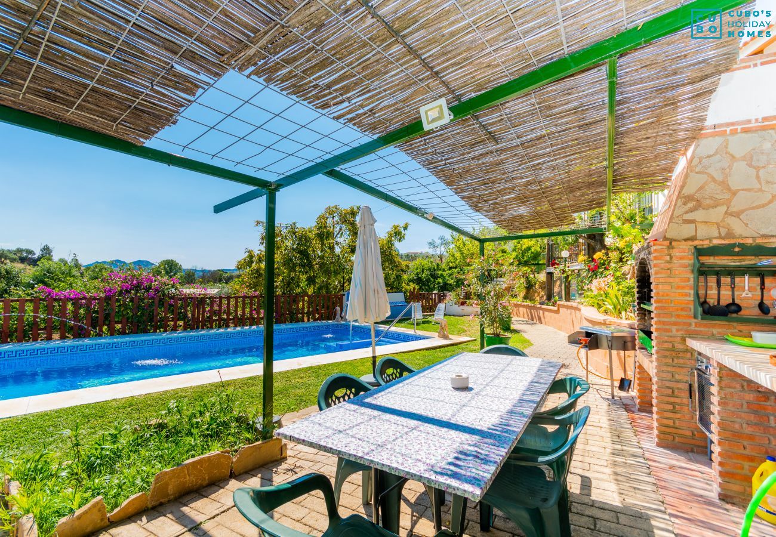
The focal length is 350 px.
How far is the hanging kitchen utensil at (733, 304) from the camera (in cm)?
319.5
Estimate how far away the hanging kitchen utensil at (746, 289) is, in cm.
315.4
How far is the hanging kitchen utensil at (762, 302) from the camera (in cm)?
310.9
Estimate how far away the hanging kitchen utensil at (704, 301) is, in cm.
331.8
